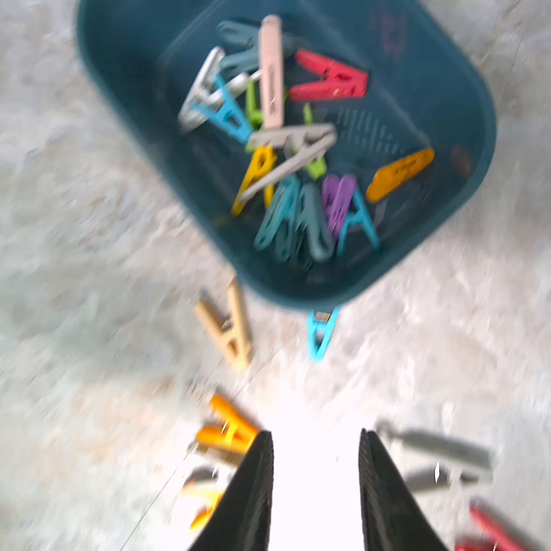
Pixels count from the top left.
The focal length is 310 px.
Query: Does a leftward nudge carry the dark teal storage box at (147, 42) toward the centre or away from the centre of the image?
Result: away from the centre
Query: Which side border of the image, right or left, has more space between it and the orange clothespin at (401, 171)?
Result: left
